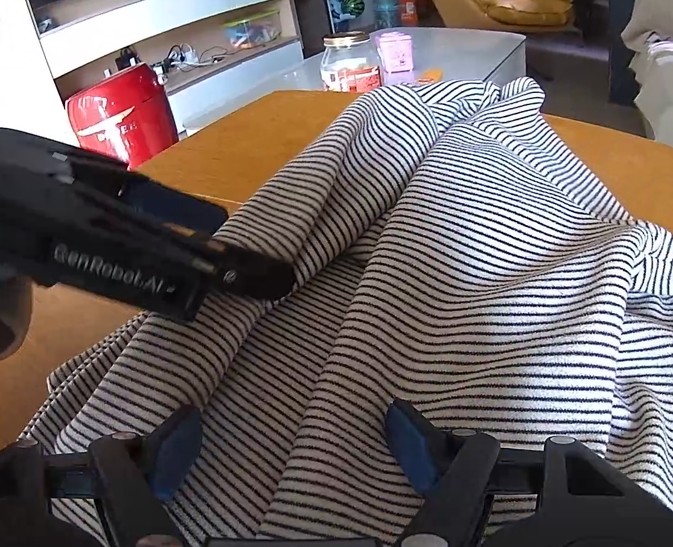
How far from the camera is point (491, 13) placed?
1.84 m

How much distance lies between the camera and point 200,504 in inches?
4.80

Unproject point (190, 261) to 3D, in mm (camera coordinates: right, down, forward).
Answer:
(-49, -5, 146)

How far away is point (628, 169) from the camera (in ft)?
1.03

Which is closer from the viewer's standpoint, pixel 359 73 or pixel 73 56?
pixel 359 73

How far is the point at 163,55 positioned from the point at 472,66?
2010mm

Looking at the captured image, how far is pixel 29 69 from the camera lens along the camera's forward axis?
1412 mm

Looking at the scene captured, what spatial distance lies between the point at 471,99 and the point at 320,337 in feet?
0.62

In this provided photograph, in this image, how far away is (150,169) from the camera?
0.43 metres

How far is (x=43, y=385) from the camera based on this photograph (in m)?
0.21

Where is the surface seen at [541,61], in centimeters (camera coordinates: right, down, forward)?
(137.8, -141.3, 253.6)

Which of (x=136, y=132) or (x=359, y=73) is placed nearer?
(x=359, y=73)

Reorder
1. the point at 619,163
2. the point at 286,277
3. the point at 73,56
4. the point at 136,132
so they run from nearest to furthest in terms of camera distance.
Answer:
the point at 286,277
the point at 619,163
the point at 136,132
the point at 73,56

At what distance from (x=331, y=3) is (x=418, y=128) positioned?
331.6 centimetres

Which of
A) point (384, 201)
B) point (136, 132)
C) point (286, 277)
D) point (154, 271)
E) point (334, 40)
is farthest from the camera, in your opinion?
point (136, 132)

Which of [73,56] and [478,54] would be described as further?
[73,56]

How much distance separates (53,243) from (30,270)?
0.01 metres

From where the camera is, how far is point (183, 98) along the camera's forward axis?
2139mm

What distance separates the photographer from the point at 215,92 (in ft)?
7.56

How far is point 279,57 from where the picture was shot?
262.6 centimetres

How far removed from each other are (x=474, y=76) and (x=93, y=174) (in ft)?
3.18

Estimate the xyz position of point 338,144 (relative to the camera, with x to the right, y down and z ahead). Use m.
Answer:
(0.002, -0.067, 0.230)

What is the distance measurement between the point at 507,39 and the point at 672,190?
1.32 meters
